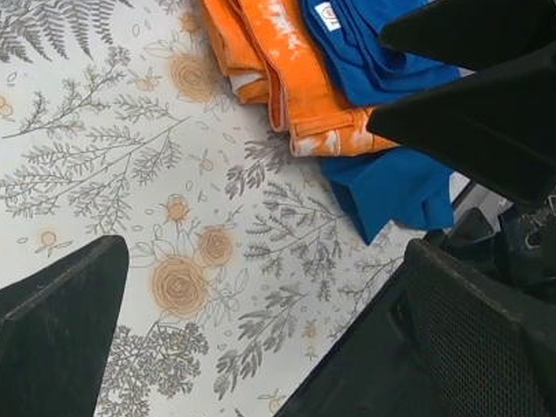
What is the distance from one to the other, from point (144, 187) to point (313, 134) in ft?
0.47

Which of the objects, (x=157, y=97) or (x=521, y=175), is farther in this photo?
(x=157, y=97)

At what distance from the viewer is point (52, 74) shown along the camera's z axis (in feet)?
1.16

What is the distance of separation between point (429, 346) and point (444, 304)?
0.02 m

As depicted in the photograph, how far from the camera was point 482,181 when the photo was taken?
0.23 meters

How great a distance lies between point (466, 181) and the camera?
60.9cm

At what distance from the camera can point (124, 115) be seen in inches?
14.83

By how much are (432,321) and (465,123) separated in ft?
0.40

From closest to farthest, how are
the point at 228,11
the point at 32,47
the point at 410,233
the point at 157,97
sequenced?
the point at 32,47 < the point at 157,97 < the point at 228,11 < the point at 410,233

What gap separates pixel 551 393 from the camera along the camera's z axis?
0.07 meters

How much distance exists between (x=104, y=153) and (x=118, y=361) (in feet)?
0.44

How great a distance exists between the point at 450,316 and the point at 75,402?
0.268ft

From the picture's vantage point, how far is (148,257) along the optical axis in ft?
1.15

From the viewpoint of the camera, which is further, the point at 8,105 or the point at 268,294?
the point at 268,294

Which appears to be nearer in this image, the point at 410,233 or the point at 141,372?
the point at 141,372

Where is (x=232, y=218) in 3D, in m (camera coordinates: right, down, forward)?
(-0.034, 0.007, 0.401)

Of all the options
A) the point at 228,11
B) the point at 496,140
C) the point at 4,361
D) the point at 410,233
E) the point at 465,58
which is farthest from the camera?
the point at 410,233

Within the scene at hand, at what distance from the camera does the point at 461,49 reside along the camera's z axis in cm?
29.9

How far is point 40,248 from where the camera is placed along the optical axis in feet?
1.02

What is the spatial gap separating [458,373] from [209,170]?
31.4 cm

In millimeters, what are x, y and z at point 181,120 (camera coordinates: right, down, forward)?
(-74, -67, 404)

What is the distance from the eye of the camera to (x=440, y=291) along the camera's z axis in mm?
121

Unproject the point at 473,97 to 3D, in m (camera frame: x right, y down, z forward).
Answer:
(0.078, -0.044, 0.214)
